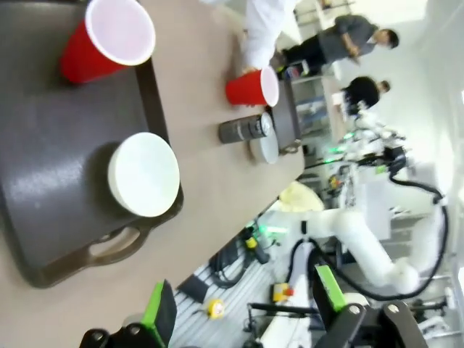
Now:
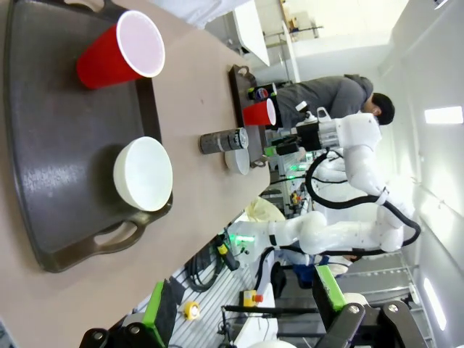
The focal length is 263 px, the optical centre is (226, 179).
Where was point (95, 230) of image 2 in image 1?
[90, 239]
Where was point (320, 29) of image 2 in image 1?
[352, 5]
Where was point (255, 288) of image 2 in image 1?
[286, 281]
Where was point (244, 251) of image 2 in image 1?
[275, 243]
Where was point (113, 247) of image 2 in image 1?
[109, 258]
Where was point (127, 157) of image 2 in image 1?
[118, 160]
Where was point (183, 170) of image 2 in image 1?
[199, 164]
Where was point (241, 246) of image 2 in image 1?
[272, 238]
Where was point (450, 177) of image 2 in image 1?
out of view
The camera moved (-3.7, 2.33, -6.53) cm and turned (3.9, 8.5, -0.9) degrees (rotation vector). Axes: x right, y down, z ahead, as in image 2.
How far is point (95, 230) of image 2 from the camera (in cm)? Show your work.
Match in image 1: (90, 239)
Lens distortion: too large to triangulate
Depth by eye ≈ 33.9 cm
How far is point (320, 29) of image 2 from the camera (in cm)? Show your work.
Match in image 1: (352, 5)
Lens distortion: too large to triangulate
Depth by eye ≈ 374.6 cm
